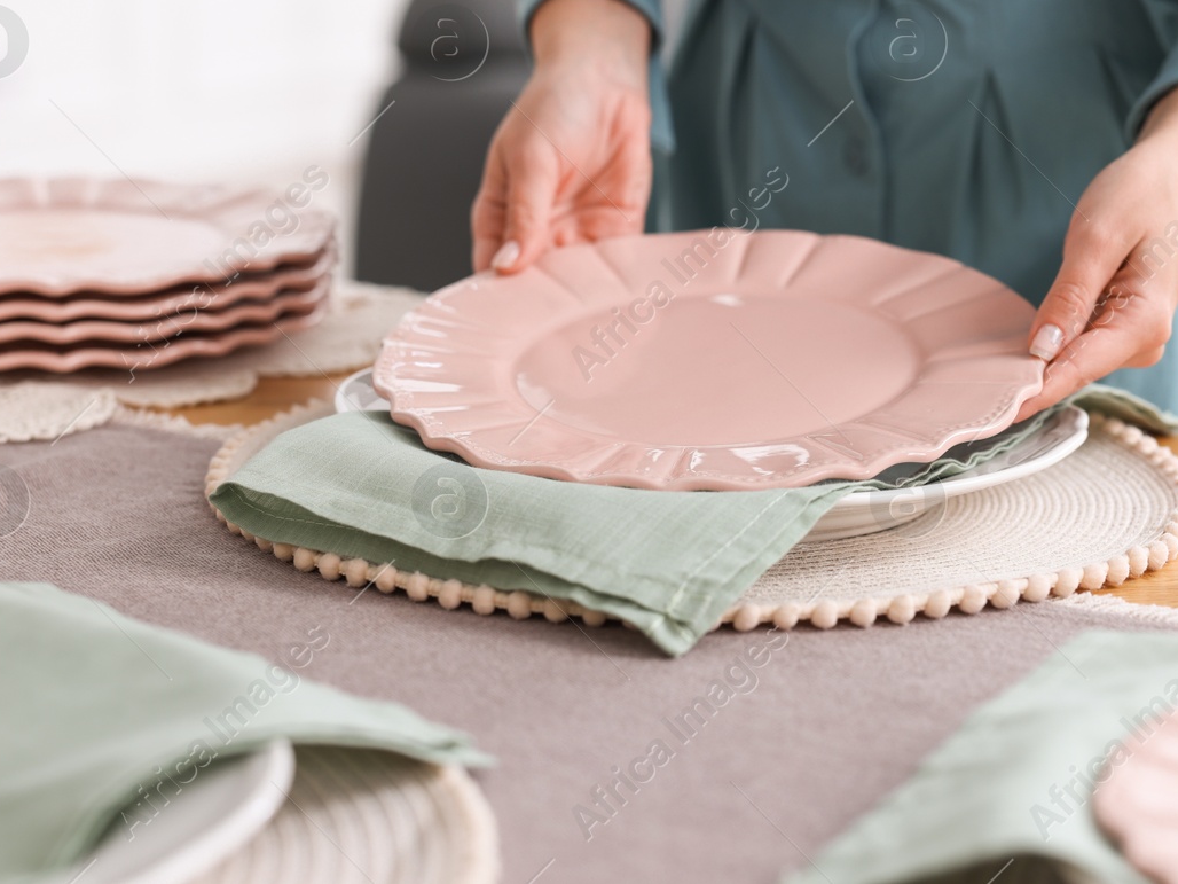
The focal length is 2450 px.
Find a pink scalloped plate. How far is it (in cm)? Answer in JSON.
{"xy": [715, 361], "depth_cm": 104.3}
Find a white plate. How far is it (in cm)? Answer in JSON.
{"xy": [869, 499], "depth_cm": 91.0}
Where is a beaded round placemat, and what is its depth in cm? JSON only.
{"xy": [880, 569], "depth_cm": 91.5}
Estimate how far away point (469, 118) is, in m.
2.49
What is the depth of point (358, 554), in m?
0.92
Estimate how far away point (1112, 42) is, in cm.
133.1
